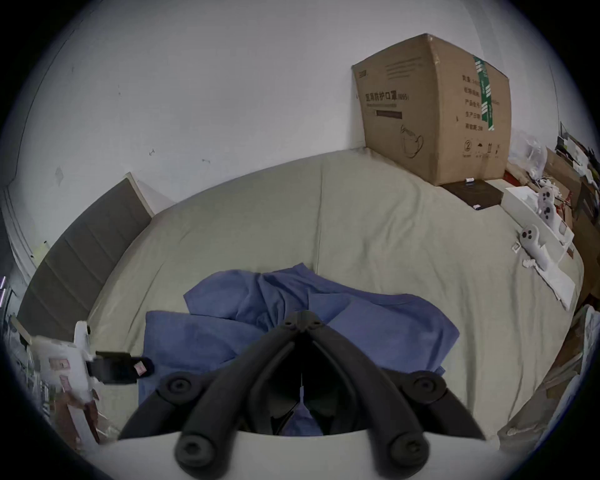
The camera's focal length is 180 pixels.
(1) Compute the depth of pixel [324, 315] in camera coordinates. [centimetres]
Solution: 24.1 cm
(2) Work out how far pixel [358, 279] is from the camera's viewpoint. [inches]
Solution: 11.0 in
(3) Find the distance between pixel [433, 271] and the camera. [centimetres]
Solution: 24.7 cm
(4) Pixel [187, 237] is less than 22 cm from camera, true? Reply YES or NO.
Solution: NO
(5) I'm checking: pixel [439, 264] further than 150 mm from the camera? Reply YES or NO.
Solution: YES
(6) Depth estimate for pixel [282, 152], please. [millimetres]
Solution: 909 mm
